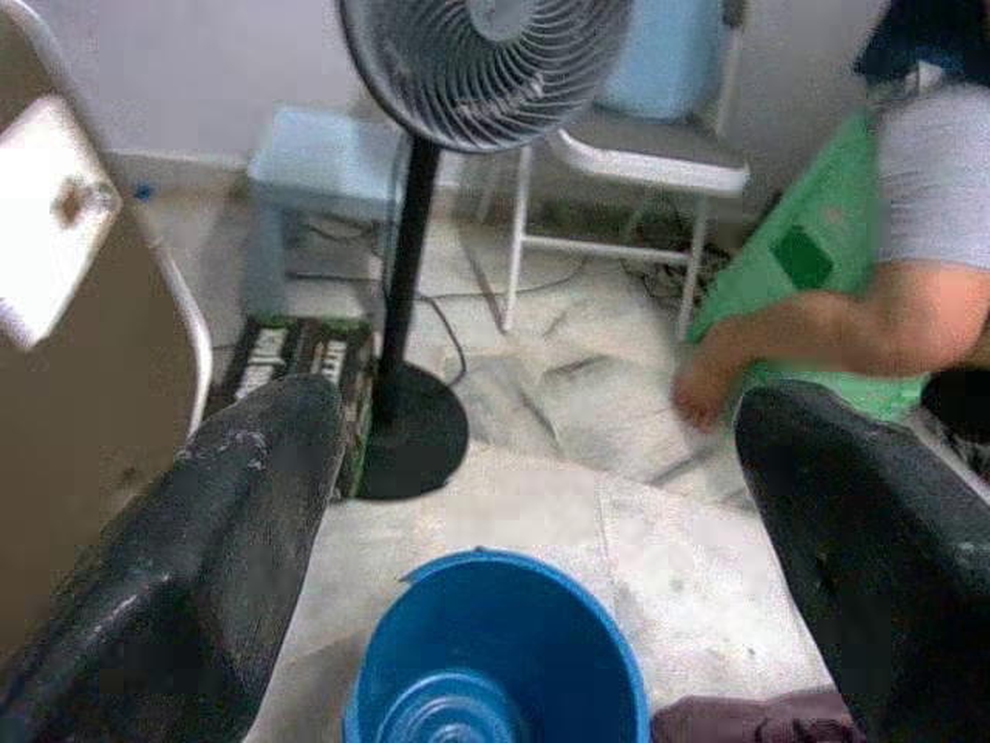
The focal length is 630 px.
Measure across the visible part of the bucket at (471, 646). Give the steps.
Actual span ≈ 24.5 cm
Edges: (370, 646), (627, 646)
Span in pixels = 627 - 370 = 257 px
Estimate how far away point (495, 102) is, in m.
0.566
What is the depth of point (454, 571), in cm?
63.7
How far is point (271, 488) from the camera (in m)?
0.071
